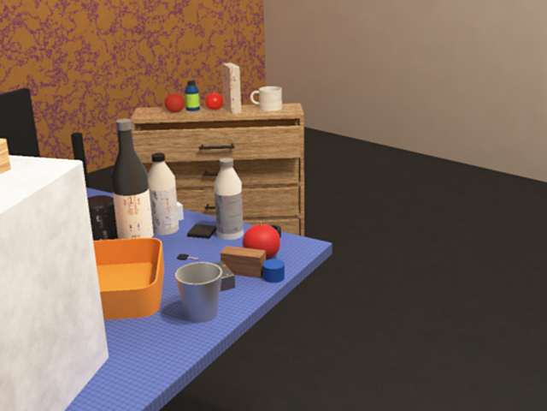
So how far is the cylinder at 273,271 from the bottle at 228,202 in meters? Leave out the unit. 0.24
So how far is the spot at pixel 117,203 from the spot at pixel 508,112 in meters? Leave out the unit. 2.93
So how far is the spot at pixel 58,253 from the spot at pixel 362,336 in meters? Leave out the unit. 1.63
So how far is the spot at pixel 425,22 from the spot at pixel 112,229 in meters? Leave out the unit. 2.99
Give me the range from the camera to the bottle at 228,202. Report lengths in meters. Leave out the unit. 1.54
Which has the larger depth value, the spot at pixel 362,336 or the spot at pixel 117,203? spot at pixel 362,336
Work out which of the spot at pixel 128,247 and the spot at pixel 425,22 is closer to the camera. spot at pixel 128,247
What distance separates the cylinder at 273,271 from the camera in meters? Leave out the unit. 1.38
